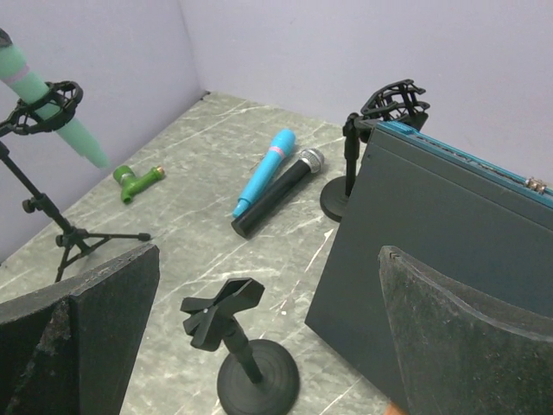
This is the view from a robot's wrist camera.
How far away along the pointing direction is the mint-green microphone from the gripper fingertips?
About 31.1 cm.
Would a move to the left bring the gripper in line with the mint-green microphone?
Yes.
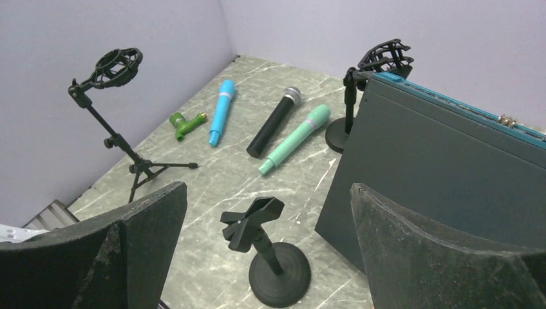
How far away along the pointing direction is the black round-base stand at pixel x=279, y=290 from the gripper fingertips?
About 4.4 cm.
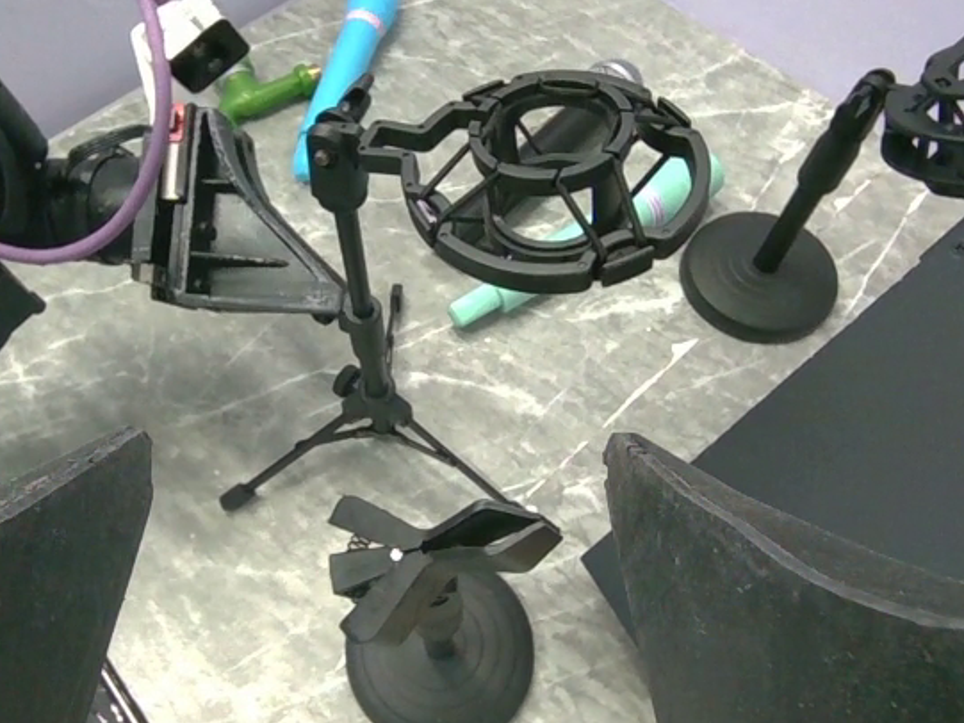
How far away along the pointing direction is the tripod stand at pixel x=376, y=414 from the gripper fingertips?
About 20.3 cm.
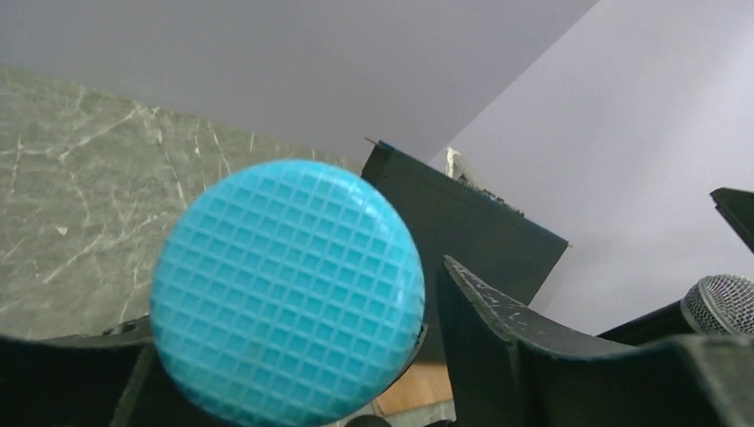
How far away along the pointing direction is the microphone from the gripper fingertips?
About 4.1 cm.
